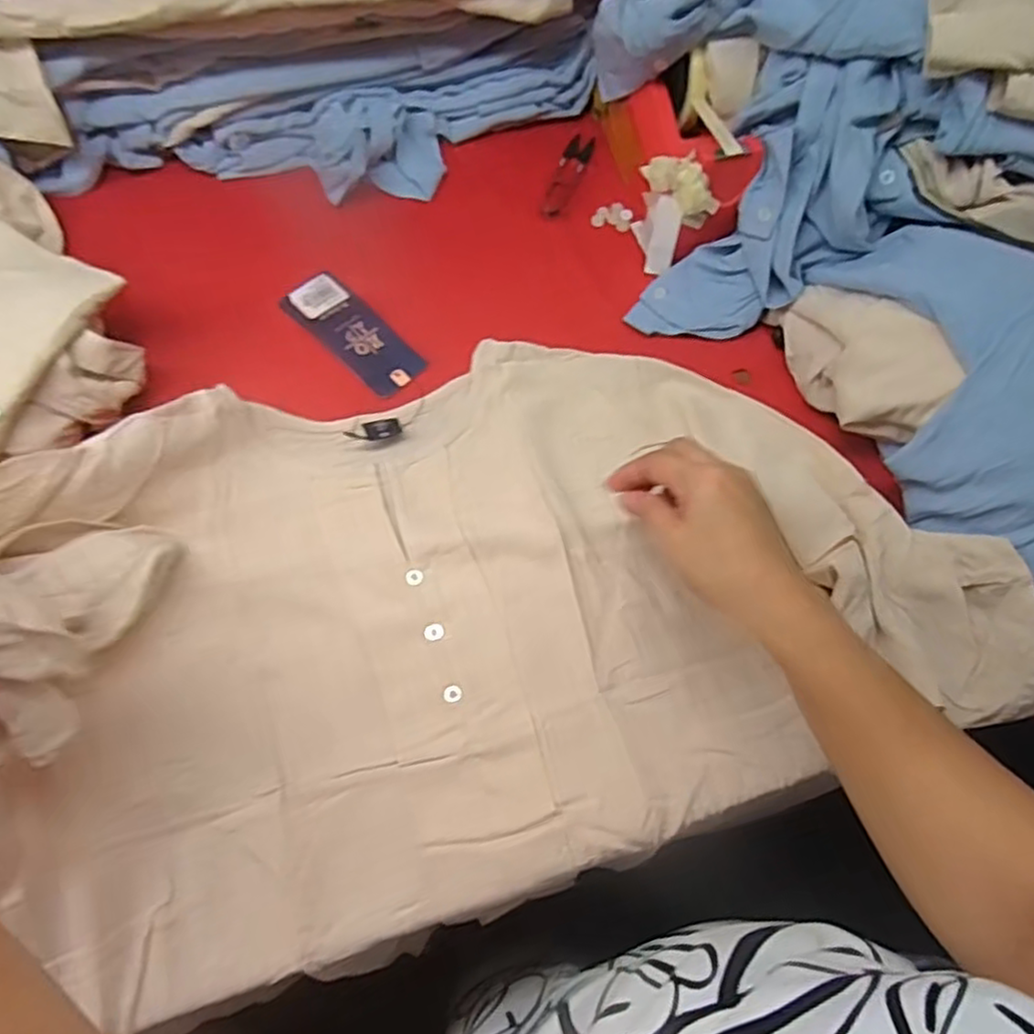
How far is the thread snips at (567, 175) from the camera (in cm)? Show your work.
Edge pixels: (583, 136), (549, 217)
Actual size ≈ 7.6 cm
Size in the image = √((583 - 549)² + (217 - 136)²) = 88 px
Focal length ≈ 700 px
Depth = focal length × actual size / size in the image = 700 × 7.6 / 88 = 60.5 cm
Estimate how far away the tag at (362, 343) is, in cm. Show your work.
Edge pixels: (300, 284), (410, 383)
Actual size ≈ 11.2 cm
Size in the image = √((410 - 300)² + (383 - 284)²) = 148 px
Depth = focal length × actual size / size in the image = 700 × 11.2 / 148 = 53.0 cm
